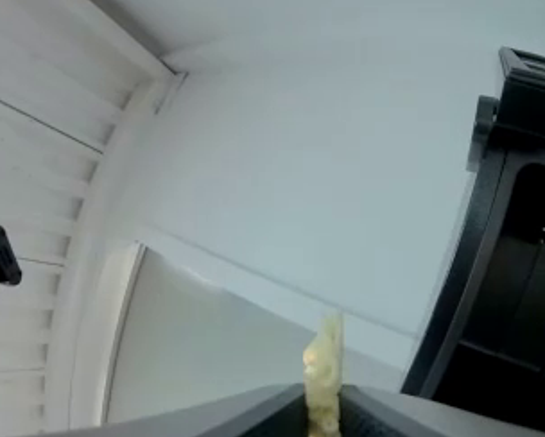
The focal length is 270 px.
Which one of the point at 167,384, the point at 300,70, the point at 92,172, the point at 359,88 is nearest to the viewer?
the point at 359,88

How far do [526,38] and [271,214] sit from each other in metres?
0.980

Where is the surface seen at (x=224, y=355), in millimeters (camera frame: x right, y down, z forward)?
(-238, 621, 1168)

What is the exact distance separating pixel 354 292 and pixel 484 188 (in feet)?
1.914

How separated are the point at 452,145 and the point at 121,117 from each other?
176.4 centimetres

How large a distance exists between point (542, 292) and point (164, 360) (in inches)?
63.86

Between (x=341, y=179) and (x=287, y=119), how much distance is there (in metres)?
0.364

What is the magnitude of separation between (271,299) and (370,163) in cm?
53.3

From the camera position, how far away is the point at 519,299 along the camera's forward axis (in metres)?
0.359

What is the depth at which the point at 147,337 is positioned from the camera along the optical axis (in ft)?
4.737

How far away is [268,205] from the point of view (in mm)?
961

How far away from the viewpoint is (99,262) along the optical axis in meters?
1.508

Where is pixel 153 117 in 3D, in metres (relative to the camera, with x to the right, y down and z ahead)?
(-0.721, -0.609, 1.606)

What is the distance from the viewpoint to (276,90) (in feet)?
3.699

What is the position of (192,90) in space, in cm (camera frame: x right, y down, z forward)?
(-44.9, -70.1, 146.9)

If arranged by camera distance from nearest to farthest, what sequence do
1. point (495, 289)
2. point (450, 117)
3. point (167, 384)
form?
point (495, 289) → point (450, 117) → point (167, 384)

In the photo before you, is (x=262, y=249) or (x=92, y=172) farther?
(x=92, y=172)

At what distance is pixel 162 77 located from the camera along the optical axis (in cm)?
156.0

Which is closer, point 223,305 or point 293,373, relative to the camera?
point 293,373

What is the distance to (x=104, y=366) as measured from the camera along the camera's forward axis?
1449mm

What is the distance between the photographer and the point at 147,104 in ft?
5.107

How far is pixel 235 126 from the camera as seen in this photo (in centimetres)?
118.1

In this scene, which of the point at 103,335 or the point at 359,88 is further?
the point at 103,335
